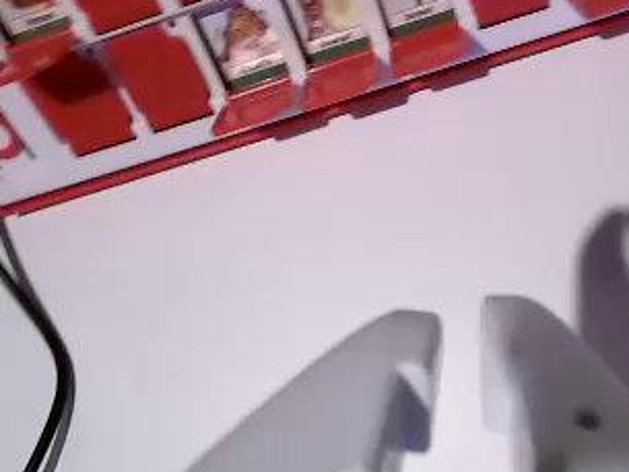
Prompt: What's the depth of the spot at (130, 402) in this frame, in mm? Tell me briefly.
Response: The spot at (130, 402) sits 286 mm from the camera.

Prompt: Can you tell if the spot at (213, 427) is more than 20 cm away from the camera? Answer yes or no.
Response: yes

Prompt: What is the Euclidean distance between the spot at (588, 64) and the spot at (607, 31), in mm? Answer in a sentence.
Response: The segment joining the spot at (588, 64) and the spot at (607, 31) has a length of 14 mm.

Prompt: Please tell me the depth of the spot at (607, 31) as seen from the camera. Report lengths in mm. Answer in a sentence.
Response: The spot at (607, 31) lies at roughly 252 mm from the camera.

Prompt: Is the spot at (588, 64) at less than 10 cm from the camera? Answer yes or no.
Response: no

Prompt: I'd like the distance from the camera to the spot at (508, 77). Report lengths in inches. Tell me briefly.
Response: The depth of the spot at (508, 77) is 10.3 in.

